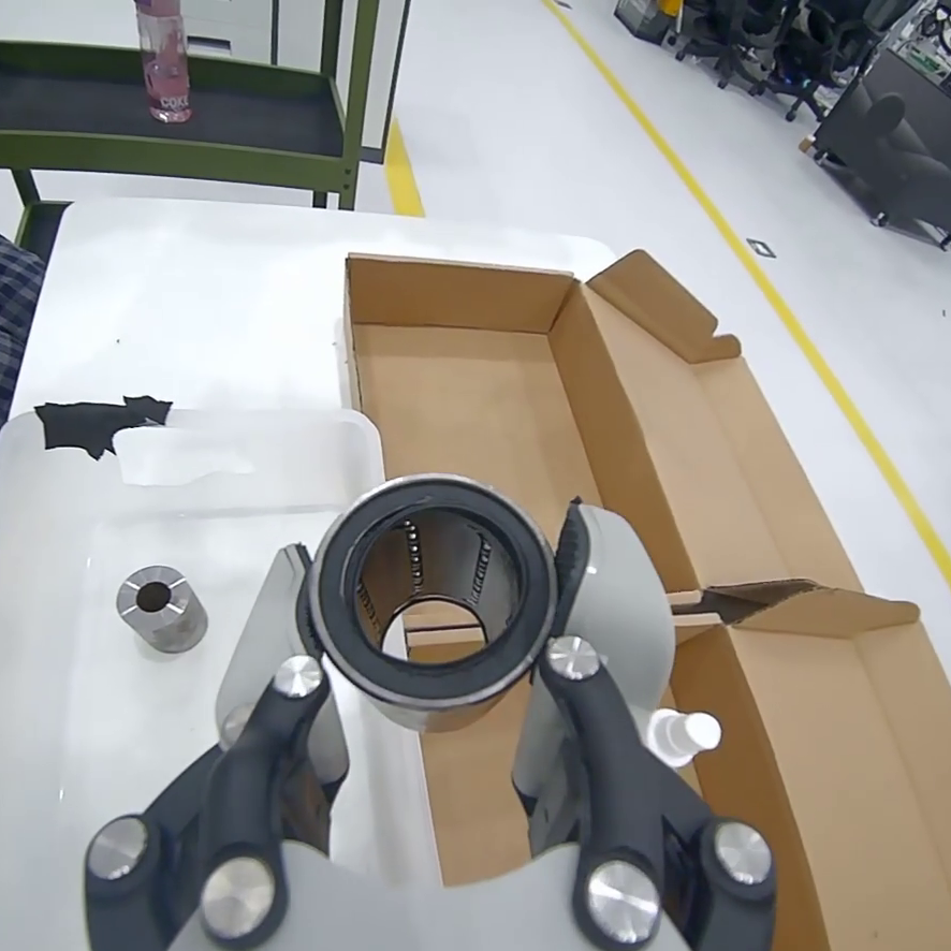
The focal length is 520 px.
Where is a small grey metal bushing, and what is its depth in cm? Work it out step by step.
Location: (158, 603)
Edges: (130, 575), (198, 642)
Size in pixels = √((198 - 130)² + (642 - 575)²) = 95 px
True size ≈ 5.7 cm
Distance = focal length · true size / size in pixels = 520 · 5.7 / 95 = 31.2 cm
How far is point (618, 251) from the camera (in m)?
1.82
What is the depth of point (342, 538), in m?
0.11
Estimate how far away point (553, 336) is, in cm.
50.8
